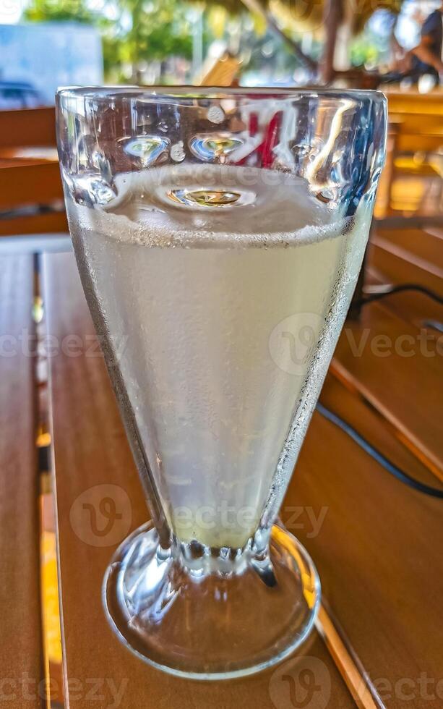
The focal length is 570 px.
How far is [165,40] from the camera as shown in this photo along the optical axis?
19.2 ft

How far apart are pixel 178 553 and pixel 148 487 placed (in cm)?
4

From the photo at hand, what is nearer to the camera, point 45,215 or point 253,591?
point 253,591

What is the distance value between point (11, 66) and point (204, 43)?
2.34 metres

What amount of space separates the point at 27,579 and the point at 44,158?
592mm

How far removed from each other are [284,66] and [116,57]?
89.0 inches

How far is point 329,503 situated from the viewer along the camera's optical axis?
26 centimetres

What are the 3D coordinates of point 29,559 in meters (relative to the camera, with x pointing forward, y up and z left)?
(0.23, -0.08, 0.08)

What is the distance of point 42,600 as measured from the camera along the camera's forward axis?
0.21 metres

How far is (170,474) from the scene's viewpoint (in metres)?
0.20

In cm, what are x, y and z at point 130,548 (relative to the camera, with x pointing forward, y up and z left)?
(24, -8, 4)

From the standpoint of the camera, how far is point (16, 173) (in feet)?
2.34

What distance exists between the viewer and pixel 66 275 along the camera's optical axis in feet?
1.75

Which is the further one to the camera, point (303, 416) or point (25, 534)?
point (25, 534)

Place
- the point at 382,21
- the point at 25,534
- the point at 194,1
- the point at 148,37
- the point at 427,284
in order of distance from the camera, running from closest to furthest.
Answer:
the point at 25,534
the point at 427,284
the point at 382,21
the point at 194,1
the point at 148,37

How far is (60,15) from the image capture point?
554 cm

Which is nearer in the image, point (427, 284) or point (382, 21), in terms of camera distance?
point (427, 284)

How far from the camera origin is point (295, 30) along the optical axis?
5.19ft

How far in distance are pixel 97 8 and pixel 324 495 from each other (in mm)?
5578

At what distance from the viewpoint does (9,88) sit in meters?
3.51

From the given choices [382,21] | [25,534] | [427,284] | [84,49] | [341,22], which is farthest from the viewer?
[84,49]

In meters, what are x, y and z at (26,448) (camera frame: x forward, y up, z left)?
(0.29, -0.05, 0.10)

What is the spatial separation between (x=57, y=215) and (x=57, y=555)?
2.38 feet
